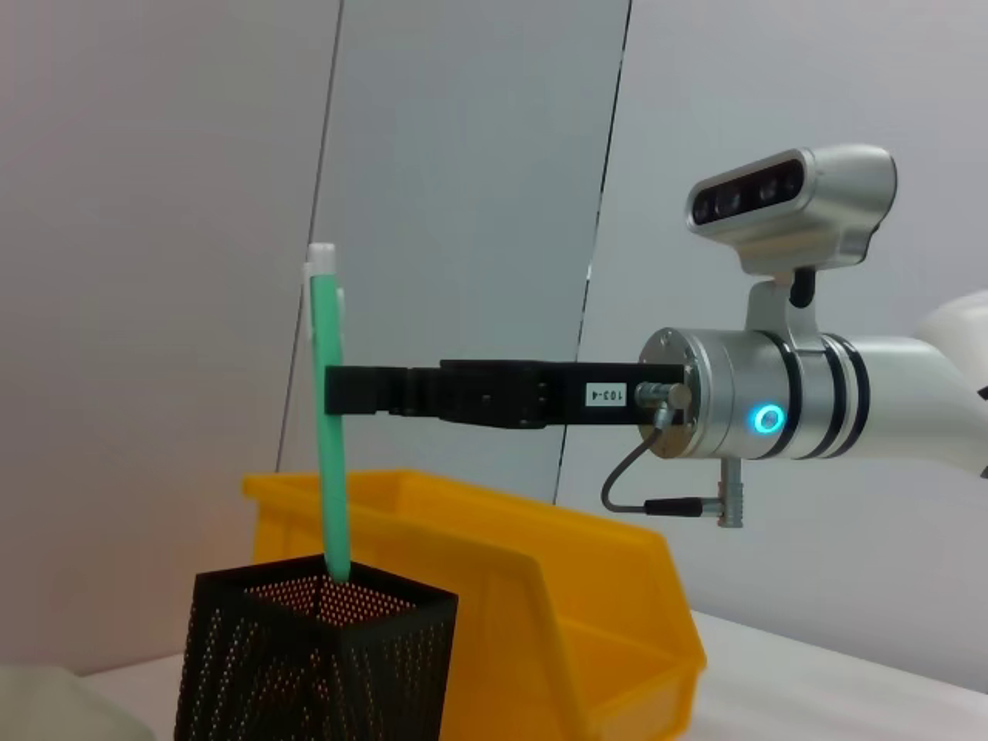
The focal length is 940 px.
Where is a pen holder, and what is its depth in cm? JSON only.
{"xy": [309, 655], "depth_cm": 31.2}
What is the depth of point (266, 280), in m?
0.582
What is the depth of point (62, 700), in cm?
35.3
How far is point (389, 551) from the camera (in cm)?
44.6
